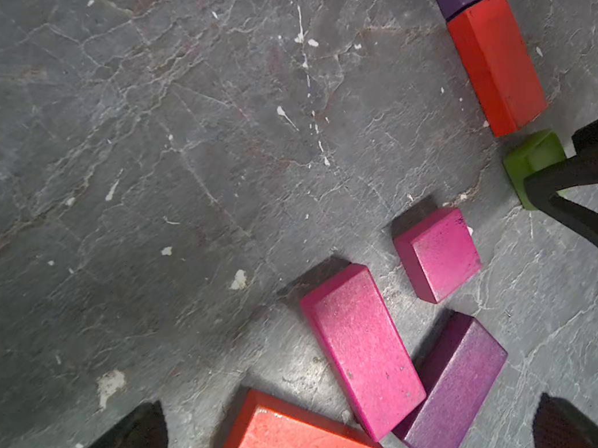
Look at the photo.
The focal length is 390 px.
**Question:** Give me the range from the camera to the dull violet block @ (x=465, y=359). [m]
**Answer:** about 0.176 m

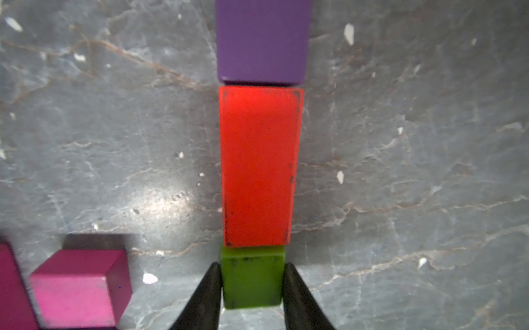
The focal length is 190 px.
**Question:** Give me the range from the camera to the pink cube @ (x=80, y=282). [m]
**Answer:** about 0.079 m

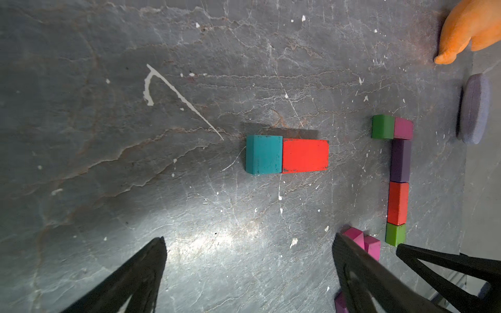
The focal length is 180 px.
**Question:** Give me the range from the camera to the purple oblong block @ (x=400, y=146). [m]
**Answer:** about 0.265 m

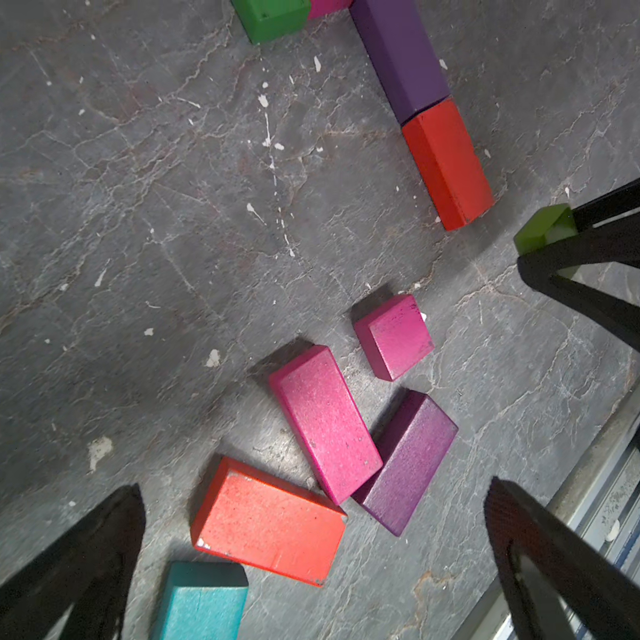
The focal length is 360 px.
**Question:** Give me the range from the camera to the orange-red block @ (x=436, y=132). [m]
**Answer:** about 0.191 m

